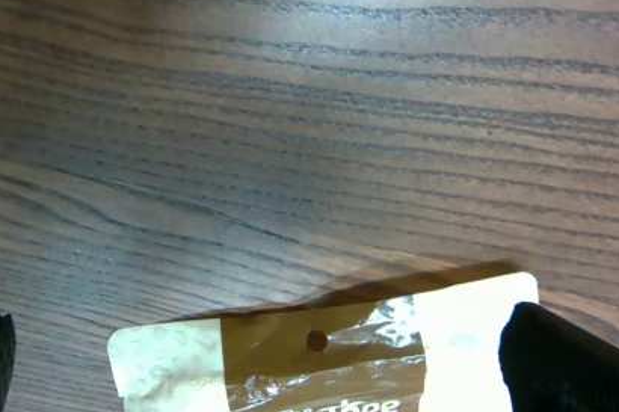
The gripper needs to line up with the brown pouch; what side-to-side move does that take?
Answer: From here, 0.053 m to the right.
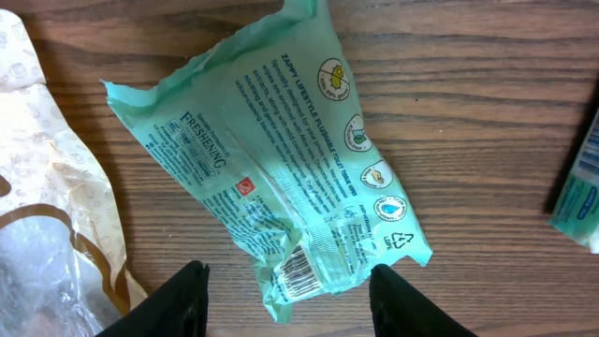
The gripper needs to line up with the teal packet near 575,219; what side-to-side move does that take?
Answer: From here, 0.115 m to the right.
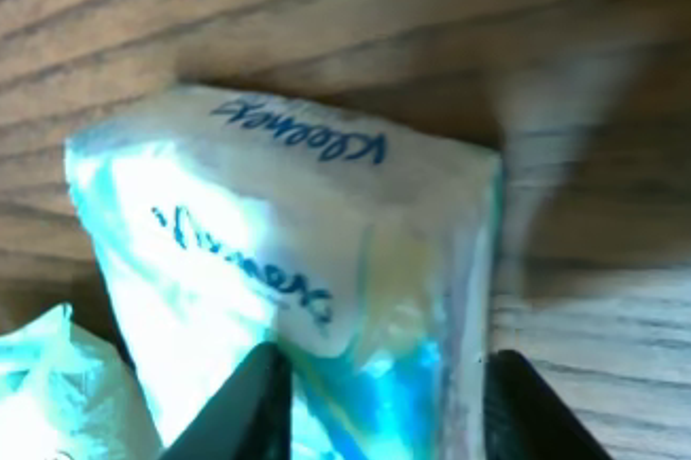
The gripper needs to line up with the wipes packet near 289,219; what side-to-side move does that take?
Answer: From here, 0.014 m to the left.
